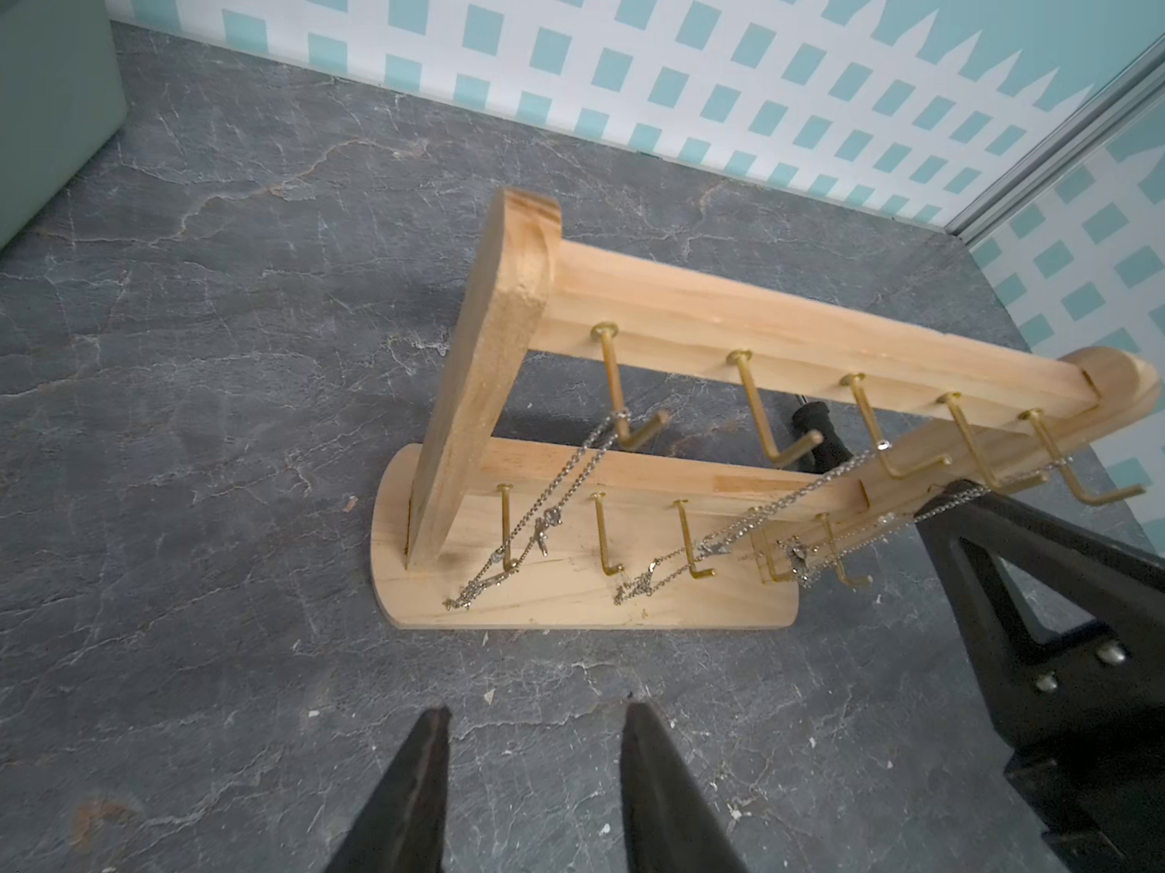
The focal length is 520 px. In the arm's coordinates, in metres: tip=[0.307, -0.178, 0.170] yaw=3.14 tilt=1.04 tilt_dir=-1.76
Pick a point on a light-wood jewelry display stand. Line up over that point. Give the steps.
Light-wood jewelry display stand: at (1008, 404)
Where the gripper would land: (420, 766)
Gap right in the image ≈ 0.160 m
Gap up in the image ≈ 0.094 m
Image right, in the arm's axes = (cos(yaw), sin(yaw)) = (cos(3.14), sin(3.14)) = (-1.000, 0.002)
Image up, in the arm's axes = (-sin(yaw), cos(yaw)) = (-0.002, -1.000)
Move = gap right · image right + gap up · image up = 0.160 · (-1.000, 0.002) + 0.094 · (-0.002, -1.000) = (-0.160, -0.094) m
New position = tip + move = (0.307, -0.178) + (-0.160, -0.094) = (0.147, -0.272) m
Length of the move = √((-0.160)² + (-0.094)²) = 0.186 m
Lined up already (within 0.02 m)? 0.186 ≥ 0.02, so no
